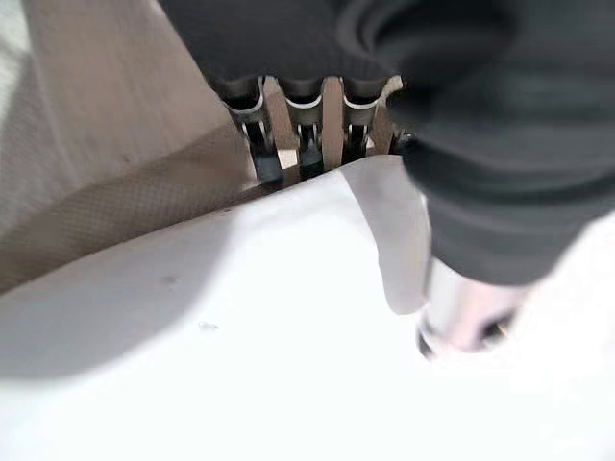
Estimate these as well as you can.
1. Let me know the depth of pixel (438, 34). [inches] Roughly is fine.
3 in
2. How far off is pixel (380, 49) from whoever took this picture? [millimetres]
68 mm
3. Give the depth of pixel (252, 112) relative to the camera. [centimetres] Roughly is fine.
13 cm
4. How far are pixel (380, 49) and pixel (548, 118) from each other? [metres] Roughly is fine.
0.05 m
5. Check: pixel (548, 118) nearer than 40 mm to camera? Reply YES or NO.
NO
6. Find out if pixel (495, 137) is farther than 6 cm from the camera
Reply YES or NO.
YES
